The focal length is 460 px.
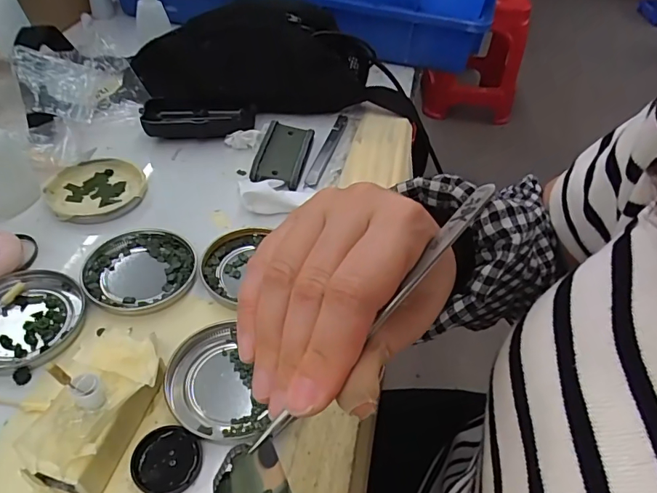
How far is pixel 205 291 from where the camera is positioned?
12.74 inches

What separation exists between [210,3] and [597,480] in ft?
2.298

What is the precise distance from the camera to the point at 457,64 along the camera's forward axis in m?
0.617

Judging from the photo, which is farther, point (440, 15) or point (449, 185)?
point (440, 15)

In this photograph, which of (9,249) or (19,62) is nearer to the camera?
(9,249)

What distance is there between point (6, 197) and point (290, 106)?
0.936 feet

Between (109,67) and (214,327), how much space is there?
38.0cm

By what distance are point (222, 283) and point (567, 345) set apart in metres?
0.226

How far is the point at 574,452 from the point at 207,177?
360mm

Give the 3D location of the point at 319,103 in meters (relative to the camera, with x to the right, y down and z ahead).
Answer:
(-0.011, -0.159, 0.518)

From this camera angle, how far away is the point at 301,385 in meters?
0.152

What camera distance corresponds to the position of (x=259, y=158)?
421 mm

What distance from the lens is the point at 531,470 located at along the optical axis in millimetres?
179

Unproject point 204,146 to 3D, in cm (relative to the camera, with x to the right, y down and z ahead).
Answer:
(-12.6, -10.1, 46.5)

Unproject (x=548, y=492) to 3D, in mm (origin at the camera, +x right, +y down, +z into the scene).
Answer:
(81, 91, 170)

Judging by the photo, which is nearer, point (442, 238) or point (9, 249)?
point (442, 238)

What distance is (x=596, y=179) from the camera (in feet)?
0.948

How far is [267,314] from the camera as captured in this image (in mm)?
171

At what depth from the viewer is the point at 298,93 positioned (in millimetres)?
495

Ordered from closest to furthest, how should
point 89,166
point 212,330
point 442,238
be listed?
point 442,238 → point 212,330 → point 89,166

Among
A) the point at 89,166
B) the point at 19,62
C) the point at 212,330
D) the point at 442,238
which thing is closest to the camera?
the point at 442,238

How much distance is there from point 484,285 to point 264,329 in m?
0.123

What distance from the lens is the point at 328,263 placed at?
0.164 metres
